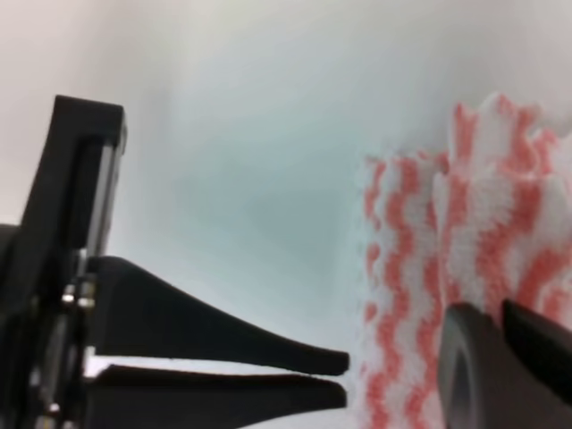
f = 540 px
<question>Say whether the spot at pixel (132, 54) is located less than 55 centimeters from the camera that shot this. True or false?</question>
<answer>true</answer>
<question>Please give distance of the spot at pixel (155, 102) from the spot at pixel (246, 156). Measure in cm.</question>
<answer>It's about 5.9 centimeters.</answer>
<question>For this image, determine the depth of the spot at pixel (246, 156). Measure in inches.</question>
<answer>Somewhere near 9.1 inches.</answer>
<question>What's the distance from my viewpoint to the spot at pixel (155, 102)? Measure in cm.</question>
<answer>It's roughly 25.8 centimeters from the lens.</answer>
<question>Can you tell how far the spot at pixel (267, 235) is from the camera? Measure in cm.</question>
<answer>22.3 centimeters from the camera.</answer>
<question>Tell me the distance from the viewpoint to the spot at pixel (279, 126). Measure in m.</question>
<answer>It's 0.225 meters away.</answer>
